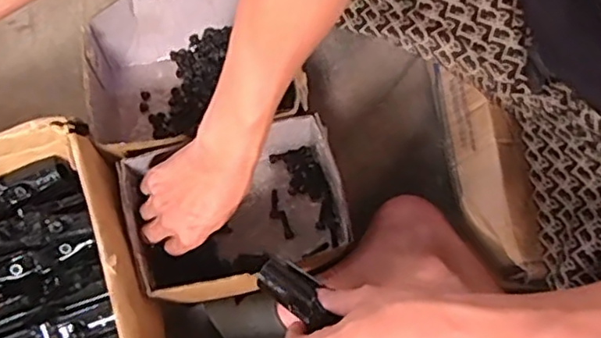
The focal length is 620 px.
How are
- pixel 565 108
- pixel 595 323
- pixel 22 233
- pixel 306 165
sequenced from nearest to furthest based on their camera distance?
1. pixel 595 323
2. pixel 565 108
3. pixel 22 233
4. pixel 306 165

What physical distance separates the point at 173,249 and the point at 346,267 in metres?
0.161

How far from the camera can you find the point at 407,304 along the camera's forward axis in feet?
1.320

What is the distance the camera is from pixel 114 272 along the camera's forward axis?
1.662 ft

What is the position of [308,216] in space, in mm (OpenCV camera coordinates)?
(8, 50, 652)

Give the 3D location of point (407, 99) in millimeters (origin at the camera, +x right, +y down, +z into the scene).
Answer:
(119, -77, 696)

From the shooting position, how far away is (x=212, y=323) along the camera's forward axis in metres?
0.595

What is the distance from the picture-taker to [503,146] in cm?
54.8

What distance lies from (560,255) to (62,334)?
1.361 feet

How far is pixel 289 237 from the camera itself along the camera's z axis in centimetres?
64.4

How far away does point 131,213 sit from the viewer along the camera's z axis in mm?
572

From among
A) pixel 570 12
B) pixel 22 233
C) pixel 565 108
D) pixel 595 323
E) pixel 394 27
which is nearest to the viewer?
pixel 595 323

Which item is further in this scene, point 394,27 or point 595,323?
point 394,27

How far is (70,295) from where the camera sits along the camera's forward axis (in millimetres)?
552

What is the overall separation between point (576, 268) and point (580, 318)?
0.292 ft

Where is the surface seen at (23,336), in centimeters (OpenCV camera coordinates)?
(-24.2, 14.6, 53.0)

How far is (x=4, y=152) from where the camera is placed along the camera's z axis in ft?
1.841

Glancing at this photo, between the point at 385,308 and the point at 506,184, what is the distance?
0.195m

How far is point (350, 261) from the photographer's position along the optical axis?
557 mm

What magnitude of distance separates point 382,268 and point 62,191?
0.313 meters

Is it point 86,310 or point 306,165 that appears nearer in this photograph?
point 86,310

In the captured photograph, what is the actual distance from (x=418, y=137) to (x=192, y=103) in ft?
0.822

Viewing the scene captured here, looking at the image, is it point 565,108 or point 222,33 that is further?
point 222,33
